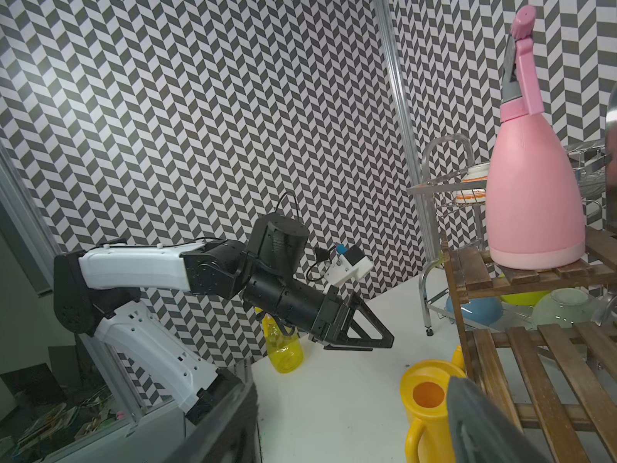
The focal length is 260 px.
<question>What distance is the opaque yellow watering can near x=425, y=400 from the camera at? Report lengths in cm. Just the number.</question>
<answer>32.7</answer>
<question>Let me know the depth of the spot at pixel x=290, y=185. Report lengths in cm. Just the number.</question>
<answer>77.6</answer>
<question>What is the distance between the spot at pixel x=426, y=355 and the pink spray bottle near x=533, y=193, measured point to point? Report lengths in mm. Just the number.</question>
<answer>418</answer>
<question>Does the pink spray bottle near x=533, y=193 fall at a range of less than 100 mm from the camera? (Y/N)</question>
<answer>N</answer>
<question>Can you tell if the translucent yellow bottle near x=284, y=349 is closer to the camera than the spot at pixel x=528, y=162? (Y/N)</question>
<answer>N</answer>
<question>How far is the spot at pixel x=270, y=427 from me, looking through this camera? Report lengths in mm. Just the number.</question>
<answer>498</answer>
